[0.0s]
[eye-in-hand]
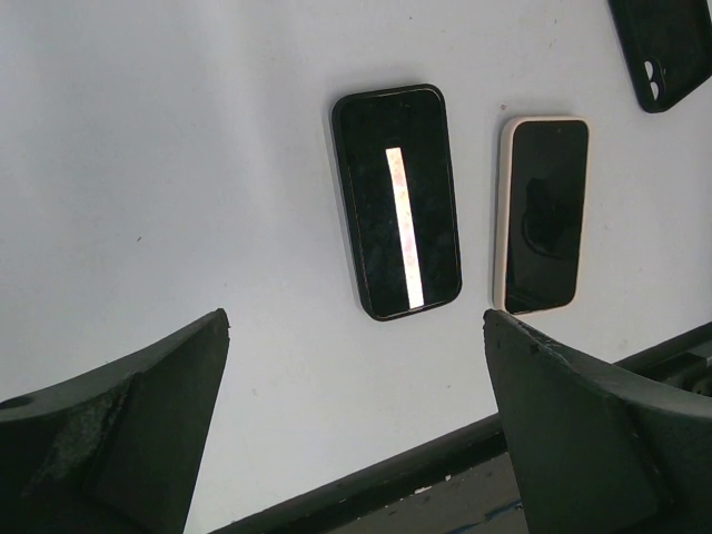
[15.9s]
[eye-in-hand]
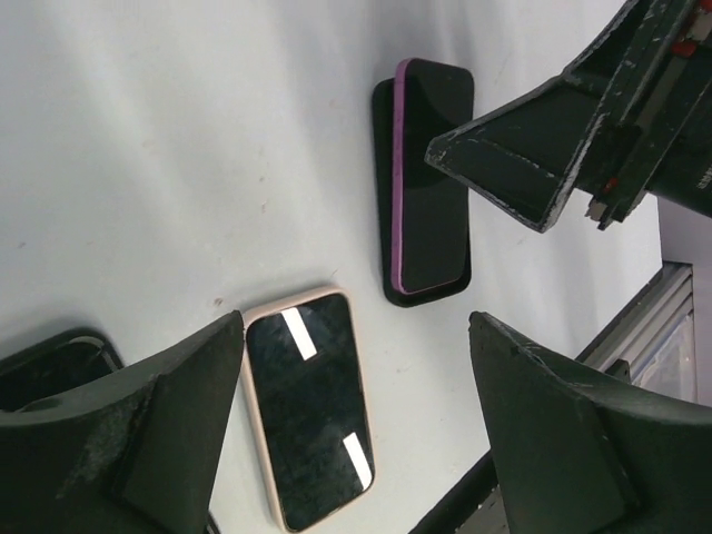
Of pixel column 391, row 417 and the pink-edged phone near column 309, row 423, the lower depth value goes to the pink-edged phone near column 309, row 423.
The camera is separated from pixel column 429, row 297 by 308 millimetres.
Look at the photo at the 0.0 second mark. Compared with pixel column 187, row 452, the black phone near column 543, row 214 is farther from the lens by 214 millimetres.
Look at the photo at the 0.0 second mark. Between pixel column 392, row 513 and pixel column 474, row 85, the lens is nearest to pixel column 474, row 85.
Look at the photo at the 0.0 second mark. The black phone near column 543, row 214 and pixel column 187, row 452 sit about 296 millimetres from each other.
